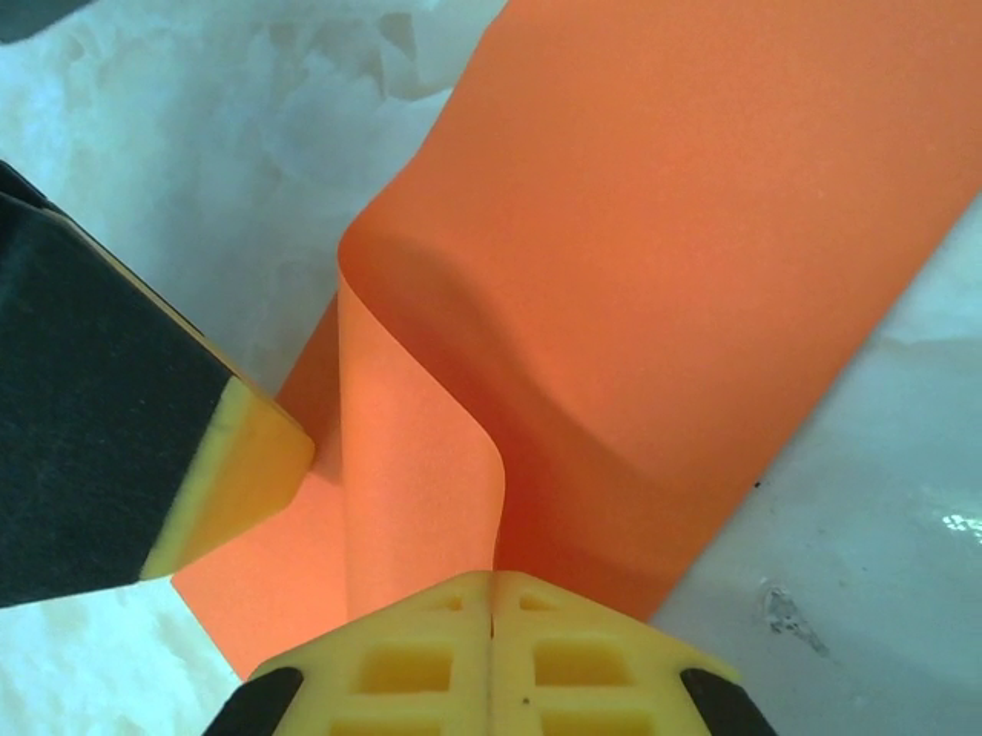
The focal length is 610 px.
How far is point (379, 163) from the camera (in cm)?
13.6
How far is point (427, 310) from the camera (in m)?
0.124
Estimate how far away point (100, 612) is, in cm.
16.5
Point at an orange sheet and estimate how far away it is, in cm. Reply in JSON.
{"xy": [663, 207], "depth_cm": 10.6}
